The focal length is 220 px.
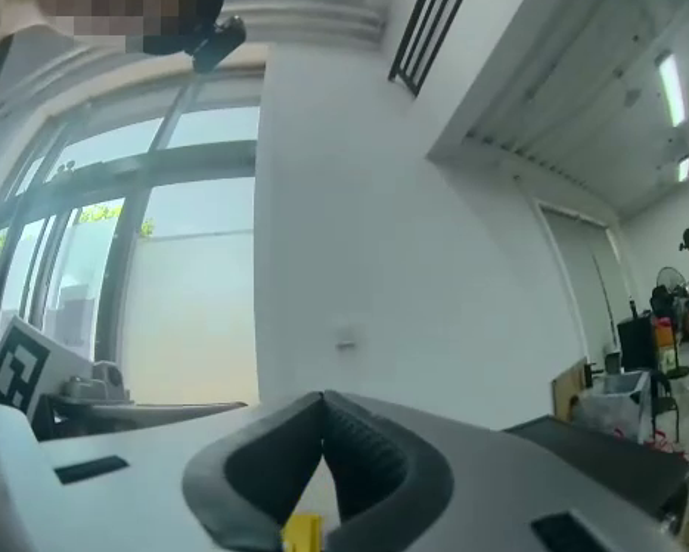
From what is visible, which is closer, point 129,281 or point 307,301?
point 307,301

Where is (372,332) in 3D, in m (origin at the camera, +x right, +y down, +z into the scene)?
(0.122, 0.242, 0.931)

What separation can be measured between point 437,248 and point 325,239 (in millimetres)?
621

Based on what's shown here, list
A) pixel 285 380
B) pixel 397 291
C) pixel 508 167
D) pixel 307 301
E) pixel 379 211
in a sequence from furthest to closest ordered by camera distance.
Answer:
pixel 508 167 > pixel 379 211 > pixel 397 291 > pixel 307 301 > pixel 285 380

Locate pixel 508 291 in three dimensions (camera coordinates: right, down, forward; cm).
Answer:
(102.2, 8.8, 123.2)

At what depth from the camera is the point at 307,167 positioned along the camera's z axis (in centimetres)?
118.2

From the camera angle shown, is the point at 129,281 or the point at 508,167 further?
the point at 508,167

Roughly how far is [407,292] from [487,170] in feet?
4.97

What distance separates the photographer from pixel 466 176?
1540 mm

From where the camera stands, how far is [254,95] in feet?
6.17

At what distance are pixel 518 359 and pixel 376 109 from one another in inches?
80.56

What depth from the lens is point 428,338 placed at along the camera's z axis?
3.232ft

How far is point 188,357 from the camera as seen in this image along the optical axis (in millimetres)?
987

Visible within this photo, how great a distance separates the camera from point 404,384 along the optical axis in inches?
34.74

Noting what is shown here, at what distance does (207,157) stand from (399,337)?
1800 millimetres

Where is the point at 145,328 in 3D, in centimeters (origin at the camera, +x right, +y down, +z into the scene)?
(-114.1, 29.6, 97.4)

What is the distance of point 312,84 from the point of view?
5.208 ft

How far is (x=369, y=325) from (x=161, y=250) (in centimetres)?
136.0

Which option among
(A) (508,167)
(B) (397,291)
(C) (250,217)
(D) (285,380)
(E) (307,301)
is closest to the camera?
(D) (285,380)

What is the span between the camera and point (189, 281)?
1.14 metres

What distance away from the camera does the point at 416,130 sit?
4.973 ft

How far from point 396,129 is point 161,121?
2131 mm
